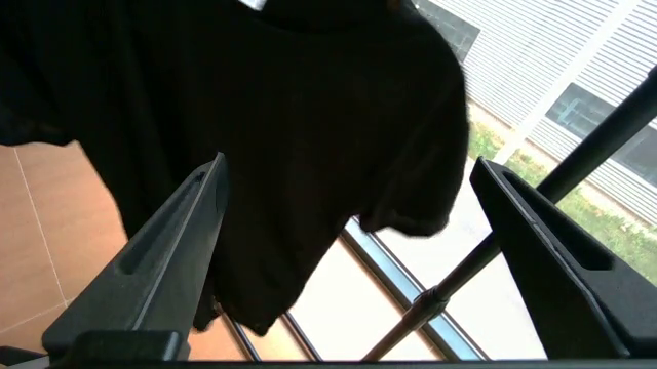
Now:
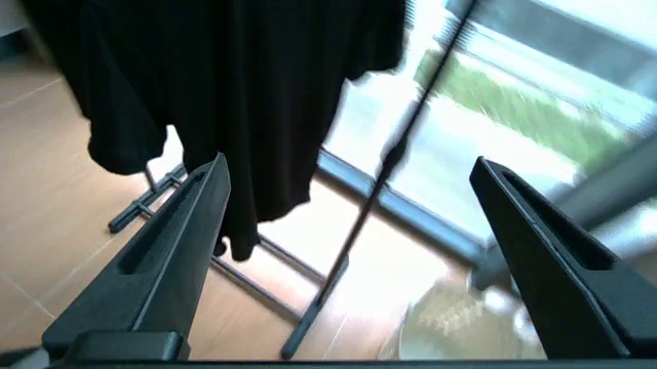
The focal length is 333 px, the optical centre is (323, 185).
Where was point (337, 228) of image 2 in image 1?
[366, 326]
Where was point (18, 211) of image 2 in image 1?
[93, 211]
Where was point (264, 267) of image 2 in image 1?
[277, 342]
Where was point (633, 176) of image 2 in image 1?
out of view
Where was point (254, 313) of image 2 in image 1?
out of view
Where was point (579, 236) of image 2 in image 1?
on the gripper
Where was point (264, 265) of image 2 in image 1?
[278, 341]
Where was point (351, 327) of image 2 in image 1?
out of view
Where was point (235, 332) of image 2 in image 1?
out of view
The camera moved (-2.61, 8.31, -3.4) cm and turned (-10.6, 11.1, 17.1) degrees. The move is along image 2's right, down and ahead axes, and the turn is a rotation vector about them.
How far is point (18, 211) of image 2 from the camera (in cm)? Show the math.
Same point in image 1: (93, 211)
Lens distortion: small
Corrected for the turn = (93, 211) rotated by (10.6, -11.1, -17.1) degrees = (0, 237)
Disparity in y = 237 - 211 = 26 px
Pixels from centre = 237 - 185 = 52 px
Depth = (focal length * move down - pixels from centre * move ahead) / disparity = (333 * 8.31 - 52 * (-3.4)) / 26 = (2767.23 - (-176.8)) / 26 = 2944.03 / 26 = 113.2 cm
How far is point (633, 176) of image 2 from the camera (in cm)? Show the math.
Same point in image 1: out of view, so can't triangulate
Estimated depth ≈ 68.8 cm
